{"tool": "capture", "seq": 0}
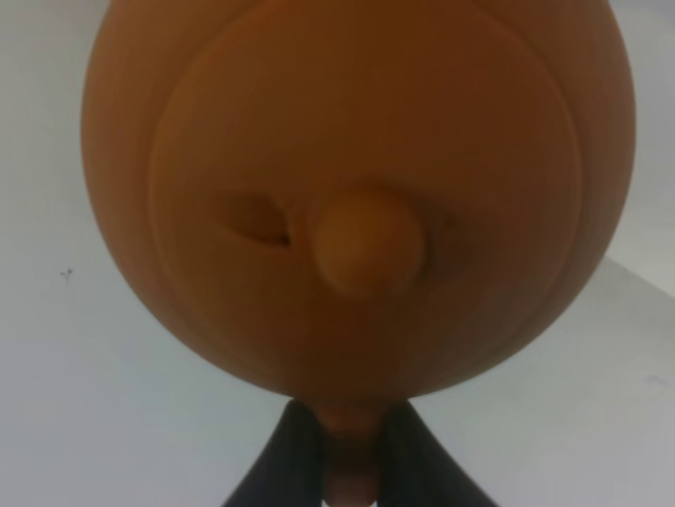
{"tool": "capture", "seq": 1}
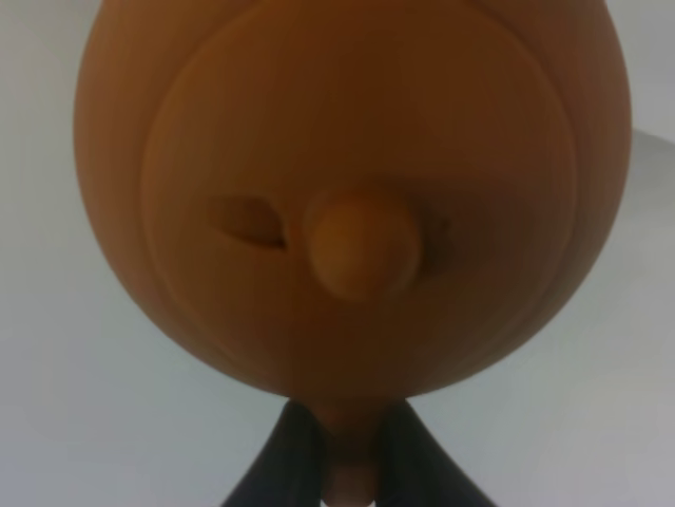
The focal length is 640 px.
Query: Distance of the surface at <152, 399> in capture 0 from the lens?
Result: 9.1 inches.
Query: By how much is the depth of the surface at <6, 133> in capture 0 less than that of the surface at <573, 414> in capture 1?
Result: 2.2 inches.
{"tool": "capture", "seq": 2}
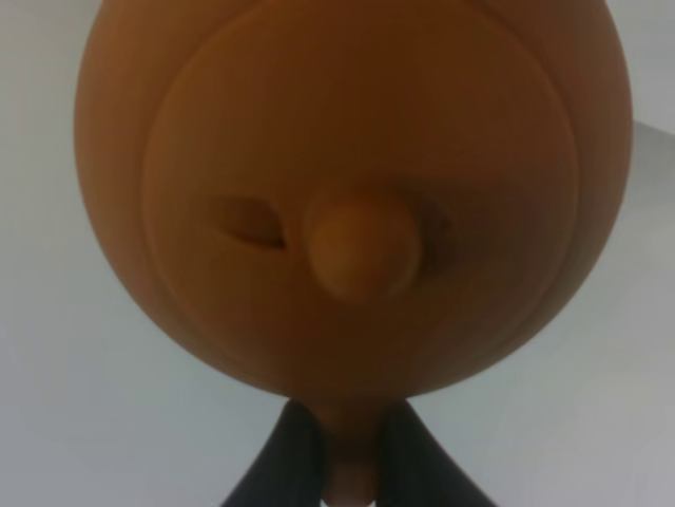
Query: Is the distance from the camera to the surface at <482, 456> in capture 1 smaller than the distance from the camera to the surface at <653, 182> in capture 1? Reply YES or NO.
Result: NO.
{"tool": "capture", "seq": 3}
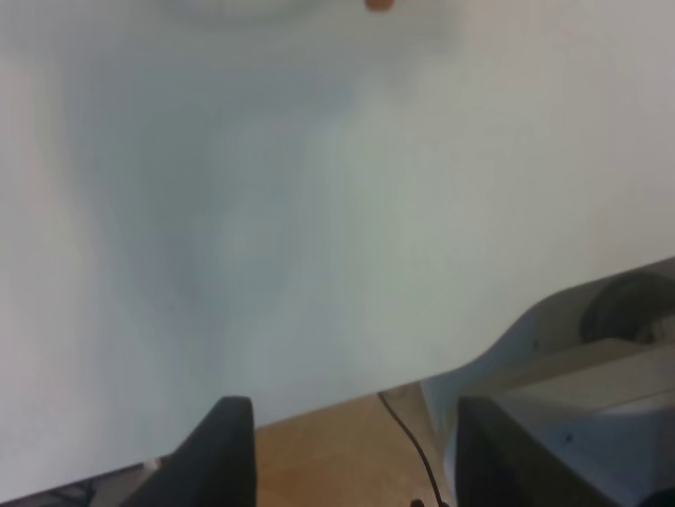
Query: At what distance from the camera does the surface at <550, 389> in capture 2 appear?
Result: 9.8 inches.
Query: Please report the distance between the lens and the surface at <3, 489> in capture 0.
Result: 9.2 inches.
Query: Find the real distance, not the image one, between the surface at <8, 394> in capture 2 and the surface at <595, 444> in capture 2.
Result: 9.1 inches.
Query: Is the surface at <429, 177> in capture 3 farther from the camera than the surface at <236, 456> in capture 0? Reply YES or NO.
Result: YES.
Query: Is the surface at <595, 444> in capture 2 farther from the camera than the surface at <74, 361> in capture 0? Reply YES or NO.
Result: YES.
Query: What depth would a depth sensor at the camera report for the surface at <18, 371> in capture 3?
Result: 12.9 inches.
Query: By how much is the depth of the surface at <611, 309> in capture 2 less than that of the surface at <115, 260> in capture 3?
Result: 2.8 inches.
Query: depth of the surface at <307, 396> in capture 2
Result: 4.2 inches.
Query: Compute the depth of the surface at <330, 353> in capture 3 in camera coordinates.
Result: 12.6 inches.
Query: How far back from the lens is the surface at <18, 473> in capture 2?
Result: 10.6 inches.
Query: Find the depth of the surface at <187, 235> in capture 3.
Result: 12.0 inches.
